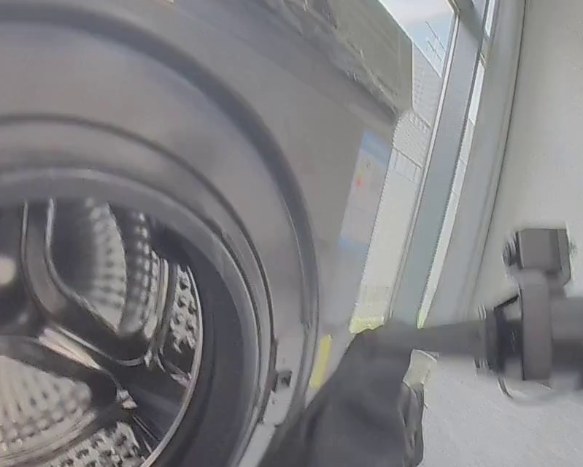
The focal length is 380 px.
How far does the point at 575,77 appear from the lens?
6.217 ft

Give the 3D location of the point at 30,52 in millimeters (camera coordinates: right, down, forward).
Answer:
(-122, -90, 156)

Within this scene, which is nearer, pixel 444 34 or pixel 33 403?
pixel 33 403

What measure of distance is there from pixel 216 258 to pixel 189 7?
158 millimetres

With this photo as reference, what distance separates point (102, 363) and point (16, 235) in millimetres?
221

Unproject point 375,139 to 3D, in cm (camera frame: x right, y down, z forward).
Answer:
(8.3, -9.6, 37.8)

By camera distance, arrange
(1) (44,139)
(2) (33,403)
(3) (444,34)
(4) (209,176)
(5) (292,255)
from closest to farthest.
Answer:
1. (1) (44,139)
2. (4) (209,176)
3. (5) (292,255)
4. (2) (33,403)
5. (3) (444,34)

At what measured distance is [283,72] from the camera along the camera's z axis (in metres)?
0.271

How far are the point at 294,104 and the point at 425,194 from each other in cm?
187.0

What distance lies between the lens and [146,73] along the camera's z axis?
0.203 metres

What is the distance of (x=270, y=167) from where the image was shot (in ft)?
0.935

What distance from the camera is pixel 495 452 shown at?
1.057 meters

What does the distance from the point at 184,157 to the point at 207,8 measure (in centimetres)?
9.1

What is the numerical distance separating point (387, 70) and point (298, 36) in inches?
5.28

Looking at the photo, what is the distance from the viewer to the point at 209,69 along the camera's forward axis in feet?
0.746

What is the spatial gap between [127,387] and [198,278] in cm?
36.2

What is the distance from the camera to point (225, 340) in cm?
31.1

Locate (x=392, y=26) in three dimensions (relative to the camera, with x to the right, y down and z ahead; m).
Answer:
(0.099, -0.214, 0.366)

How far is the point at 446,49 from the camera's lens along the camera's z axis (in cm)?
191.4

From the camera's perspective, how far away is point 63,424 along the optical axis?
0.444 m

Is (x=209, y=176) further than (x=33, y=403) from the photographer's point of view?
No

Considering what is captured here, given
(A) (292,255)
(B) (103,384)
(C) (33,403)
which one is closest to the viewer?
(A) (292,255)

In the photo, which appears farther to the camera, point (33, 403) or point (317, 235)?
point (33, 403)
